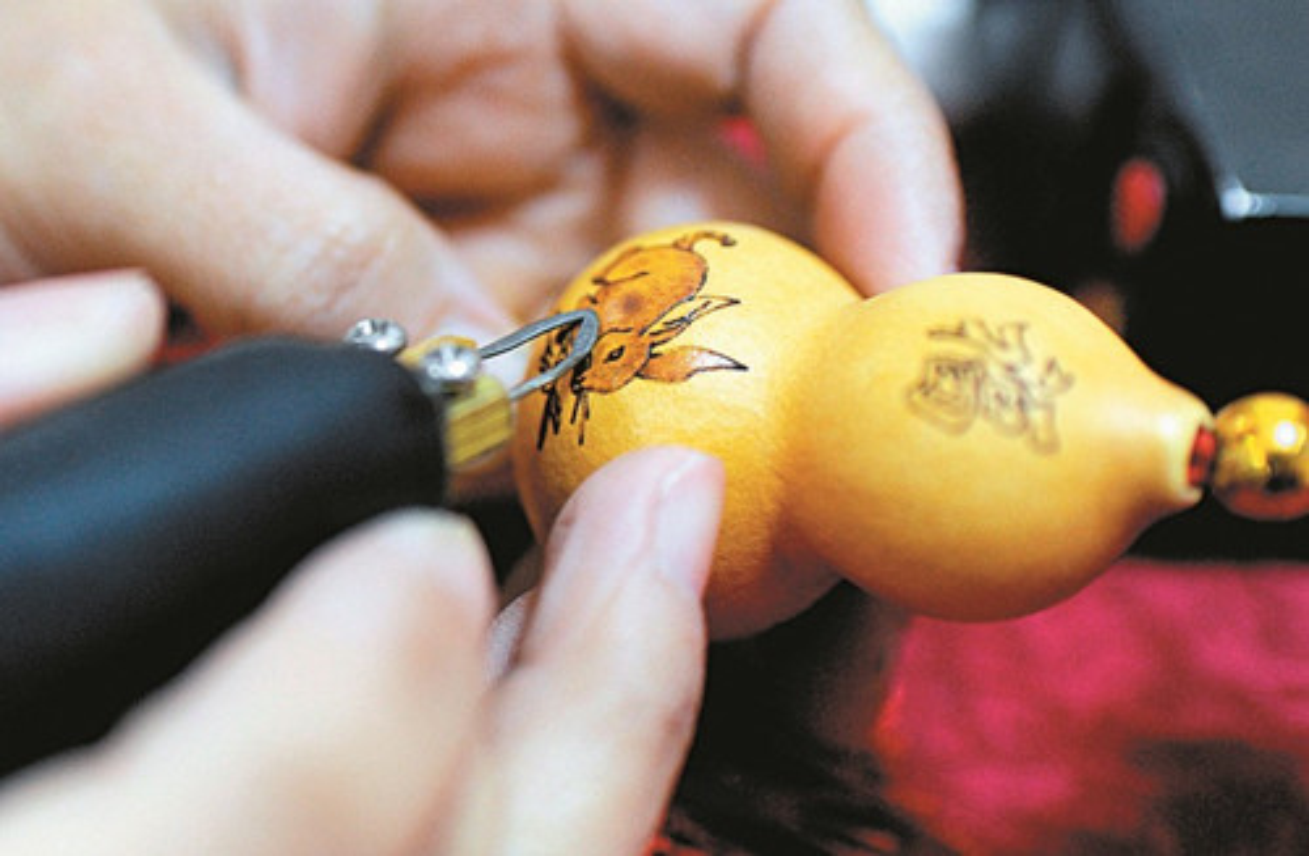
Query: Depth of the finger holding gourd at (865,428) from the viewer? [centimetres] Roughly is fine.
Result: ~20 centimetres
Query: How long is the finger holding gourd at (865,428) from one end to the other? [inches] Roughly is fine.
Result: ~3 inches
